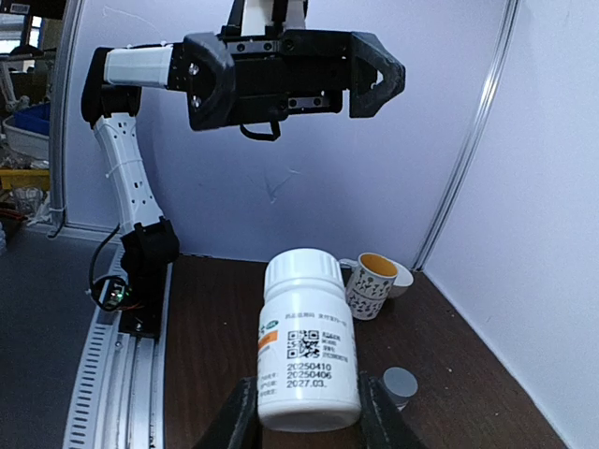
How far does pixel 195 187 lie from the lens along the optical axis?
67.5cm

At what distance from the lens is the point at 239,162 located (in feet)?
2.223

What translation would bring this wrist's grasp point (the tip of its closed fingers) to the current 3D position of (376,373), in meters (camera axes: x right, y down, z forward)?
(0.127, 0.214, 0.417)

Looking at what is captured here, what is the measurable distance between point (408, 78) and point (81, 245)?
0.837 meters

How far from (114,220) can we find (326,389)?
722 millimetres

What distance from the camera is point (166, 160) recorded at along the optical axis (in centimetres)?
62.7

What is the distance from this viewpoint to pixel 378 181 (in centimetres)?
79.9

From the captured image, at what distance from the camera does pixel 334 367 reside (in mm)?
80

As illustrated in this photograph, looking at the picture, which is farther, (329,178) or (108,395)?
(329,178)

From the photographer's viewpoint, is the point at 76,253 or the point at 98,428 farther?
the point at 76,253

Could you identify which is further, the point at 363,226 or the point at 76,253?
the point at 363,226

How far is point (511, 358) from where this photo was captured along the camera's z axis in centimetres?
59.6

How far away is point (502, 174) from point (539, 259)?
0.247 metres

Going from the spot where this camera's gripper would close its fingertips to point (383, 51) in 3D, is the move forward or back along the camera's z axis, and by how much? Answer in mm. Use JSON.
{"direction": "forward", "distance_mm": 83}

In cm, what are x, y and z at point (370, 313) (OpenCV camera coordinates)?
(13.5, 18.8, 62.4)

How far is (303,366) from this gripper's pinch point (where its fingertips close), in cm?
2.1

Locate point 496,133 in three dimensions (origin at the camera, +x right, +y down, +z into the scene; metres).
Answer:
(0.526, -0.243, 0.736)

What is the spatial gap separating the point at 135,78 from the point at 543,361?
0.917 m

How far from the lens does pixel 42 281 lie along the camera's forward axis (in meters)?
0.439

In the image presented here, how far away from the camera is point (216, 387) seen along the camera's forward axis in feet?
1.325

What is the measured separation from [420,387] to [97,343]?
1.795 ft

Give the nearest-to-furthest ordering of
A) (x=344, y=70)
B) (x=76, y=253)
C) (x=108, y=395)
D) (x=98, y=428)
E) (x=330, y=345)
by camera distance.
(x=330, y=345) → (x=344, y=70) → (x=98, y=428) → (x=108, y=395) → (x=76, y=253)

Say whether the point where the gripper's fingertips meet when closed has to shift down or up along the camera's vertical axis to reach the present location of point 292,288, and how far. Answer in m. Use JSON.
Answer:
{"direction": "up", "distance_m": 0.033}

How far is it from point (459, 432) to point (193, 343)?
47.0 cm

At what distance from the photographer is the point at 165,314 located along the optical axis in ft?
1.636

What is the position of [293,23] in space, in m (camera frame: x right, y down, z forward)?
(-0.010, -0.186, 0.258)

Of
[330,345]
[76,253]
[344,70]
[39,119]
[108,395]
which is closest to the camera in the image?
[330,345]
